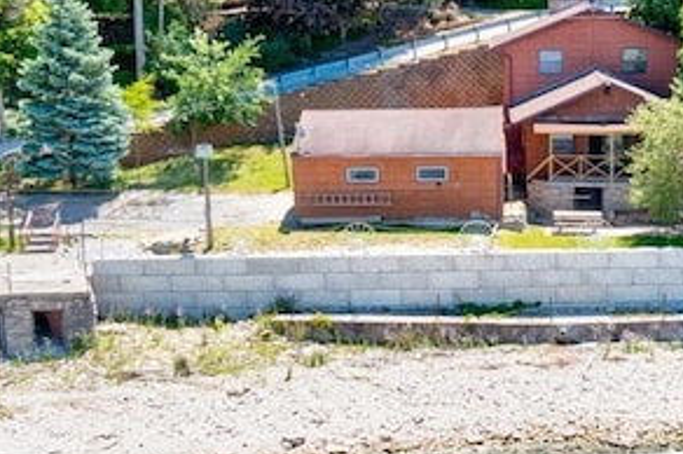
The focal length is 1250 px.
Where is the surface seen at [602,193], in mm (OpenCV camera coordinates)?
(6589, -857, 31102)

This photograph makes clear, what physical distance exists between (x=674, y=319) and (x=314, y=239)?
27.1 ft

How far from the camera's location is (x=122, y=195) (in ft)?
105

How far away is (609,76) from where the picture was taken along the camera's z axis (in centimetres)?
3419

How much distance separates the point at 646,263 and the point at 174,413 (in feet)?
34.1

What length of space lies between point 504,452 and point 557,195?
1116 centimetres

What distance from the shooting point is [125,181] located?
33.2m

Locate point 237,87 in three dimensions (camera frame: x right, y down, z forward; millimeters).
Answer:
(-2848, -3837, 34551)

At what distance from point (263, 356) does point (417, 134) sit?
25.7 ft

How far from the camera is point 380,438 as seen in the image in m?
22.0

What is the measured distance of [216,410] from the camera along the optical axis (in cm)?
2308

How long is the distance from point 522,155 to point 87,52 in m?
11.7

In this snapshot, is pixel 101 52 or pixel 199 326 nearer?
pixel 199 326

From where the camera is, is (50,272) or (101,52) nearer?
(50,272)

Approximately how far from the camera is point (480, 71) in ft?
120

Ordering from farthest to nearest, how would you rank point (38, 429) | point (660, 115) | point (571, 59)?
1. point (571, 59)
2. point (660, 115)
3. point (38, 429)

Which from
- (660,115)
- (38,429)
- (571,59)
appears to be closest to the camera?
(38,429)

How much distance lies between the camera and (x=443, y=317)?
26.2m

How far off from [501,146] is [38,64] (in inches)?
469

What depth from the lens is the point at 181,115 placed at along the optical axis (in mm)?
34316

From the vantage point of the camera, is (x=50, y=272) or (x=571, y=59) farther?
(x=571, y=59)

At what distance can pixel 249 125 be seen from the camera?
36143mm

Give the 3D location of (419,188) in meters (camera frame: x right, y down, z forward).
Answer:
(1.89, -0.93, 29.84)
